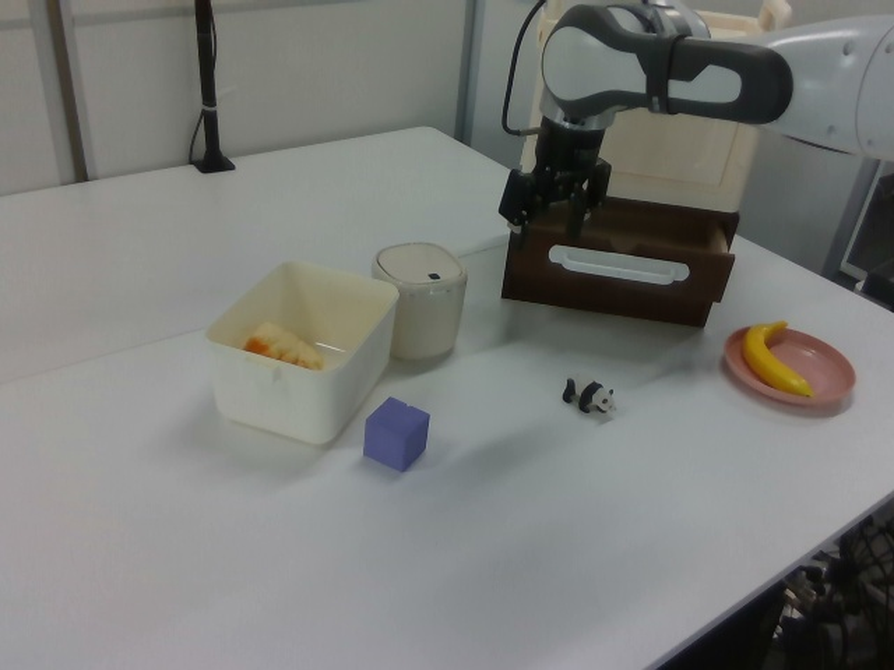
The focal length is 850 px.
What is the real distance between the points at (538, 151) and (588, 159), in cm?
6.0
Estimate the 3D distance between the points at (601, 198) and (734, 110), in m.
0.376
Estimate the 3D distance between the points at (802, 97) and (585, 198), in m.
0.394
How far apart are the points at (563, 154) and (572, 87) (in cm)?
17.6
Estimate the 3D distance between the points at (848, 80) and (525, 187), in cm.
40.1
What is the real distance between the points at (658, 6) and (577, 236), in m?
0.328
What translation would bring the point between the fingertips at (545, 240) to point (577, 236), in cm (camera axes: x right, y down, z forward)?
4.3, -0.7, 1.3
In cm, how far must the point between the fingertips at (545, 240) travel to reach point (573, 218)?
4.8
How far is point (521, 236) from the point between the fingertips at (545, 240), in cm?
5.4
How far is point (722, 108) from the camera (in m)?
0.700
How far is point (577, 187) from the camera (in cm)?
102.0
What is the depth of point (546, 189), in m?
1.006
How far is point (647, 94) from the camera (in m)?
0.745
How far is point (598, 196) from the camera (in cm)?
106.3
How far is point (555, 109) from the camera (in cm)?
94.1
